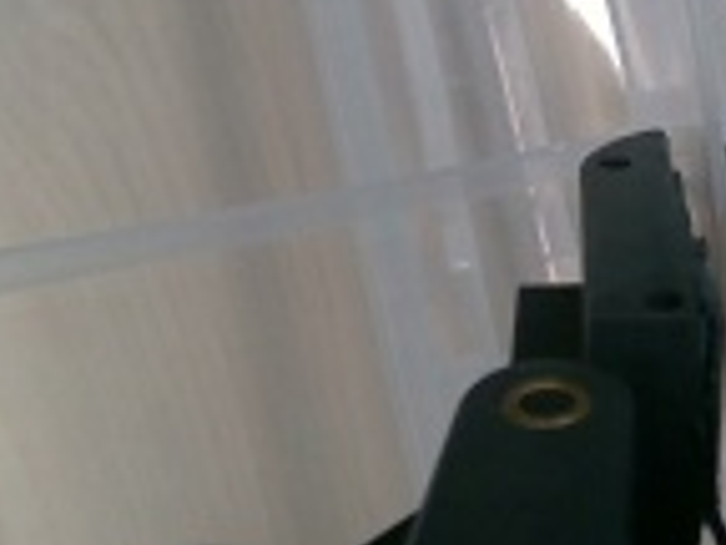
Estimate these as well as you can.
point [355, 103] depth estimate = 27 cm
point [320, 340] depth from viewpoint = 26 cm
range point [289, 229] to point [153, 386] = 4 cm
point [2, 143] z distance from camera = 26 cm
